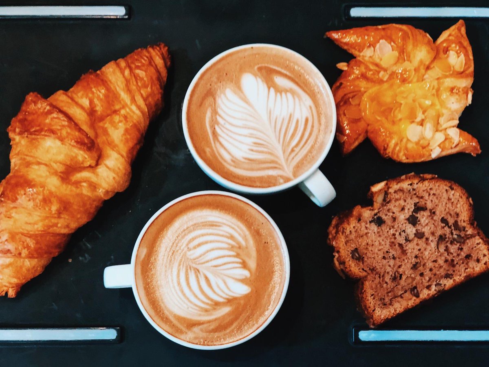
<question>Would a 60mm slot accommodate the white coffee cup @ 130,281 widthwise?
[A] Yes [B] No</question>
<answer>[B]</answer>
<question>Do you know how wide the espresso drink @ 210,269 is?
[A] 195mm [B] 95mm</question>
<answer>[B]</answer>
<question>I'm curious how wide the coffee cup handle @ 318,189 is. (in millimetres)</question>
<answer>16mm</answer>
